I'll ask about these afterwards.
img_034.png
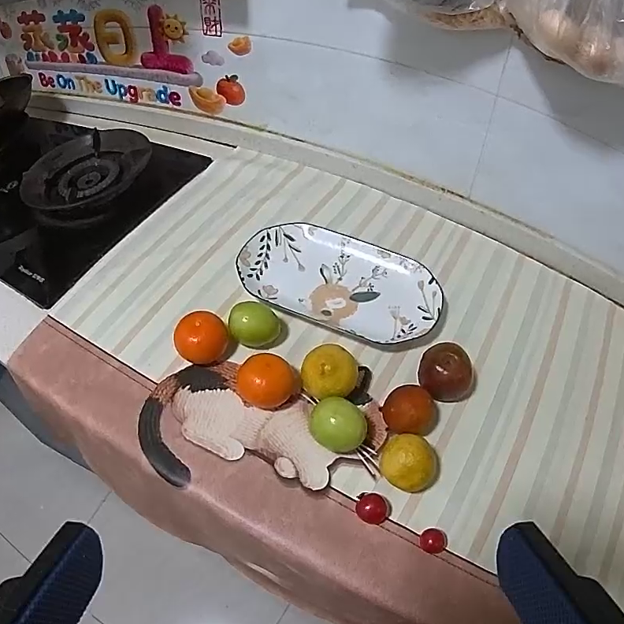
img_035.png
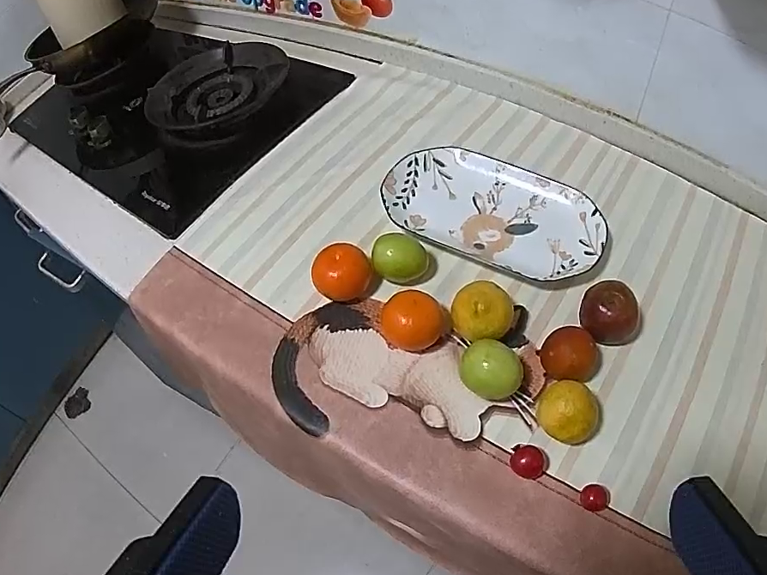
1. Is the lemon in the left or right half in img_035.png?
right
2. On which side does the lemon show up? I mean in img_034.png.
right
